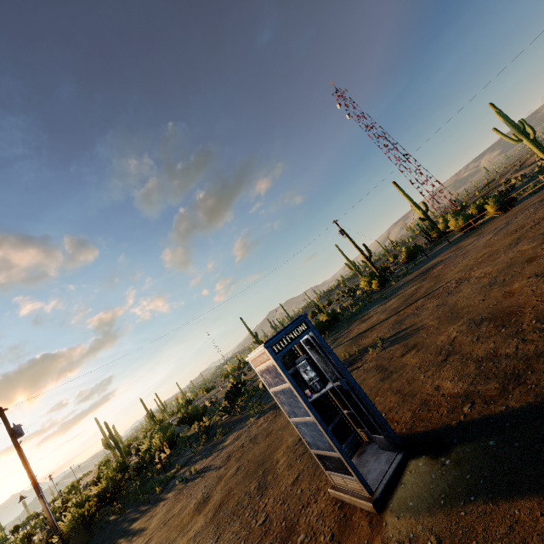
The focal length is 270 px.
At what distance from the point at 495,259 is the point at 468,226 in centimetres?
1587

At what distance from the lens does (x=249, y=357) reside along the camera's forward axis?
4867 mm

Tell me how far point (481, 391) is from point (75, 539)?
746 inches

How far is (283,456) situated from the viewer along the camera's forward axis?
7.33 meters

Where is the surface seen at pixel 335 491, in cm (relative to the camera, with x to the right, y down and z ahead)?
(103, 358, 443)

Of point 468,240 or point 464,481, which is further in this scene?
point 468,240

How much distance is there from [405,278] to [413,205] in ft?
51.8

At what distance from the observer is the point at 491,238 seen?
13828 millimetres

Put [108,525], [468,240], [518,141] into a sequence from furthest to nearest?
1. [518,141]
2. [468,240]
3. [108,525]

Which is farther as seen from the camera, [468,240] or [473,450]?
[468,240]

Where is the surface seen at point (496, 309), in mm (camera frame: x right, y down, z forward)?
(5573, 938, 6742)

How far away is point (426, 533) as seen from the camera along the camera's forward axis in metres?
3.04

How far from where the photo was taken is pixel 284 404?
15.4ft

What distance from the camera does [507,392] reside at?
4.06m

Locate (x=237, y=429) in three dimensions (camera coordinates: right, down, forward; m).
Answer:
(-1.74, 7.96, 13.73)

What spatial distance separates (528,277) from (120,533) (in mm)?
16678

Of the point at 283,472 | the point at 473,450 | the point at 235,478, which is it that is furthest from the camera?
the point at 235,478

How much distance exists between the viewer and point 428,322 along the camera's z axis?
30.0 ft

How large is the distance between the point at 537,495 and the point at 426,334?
20.0 ft

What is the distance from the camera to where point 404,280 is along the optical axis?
73.0ft

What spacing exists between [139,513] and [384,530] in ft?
42.2

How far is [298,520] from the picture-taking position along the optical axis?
15.2ft

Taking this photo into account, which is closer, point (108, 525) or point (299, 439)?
point (299, 439)
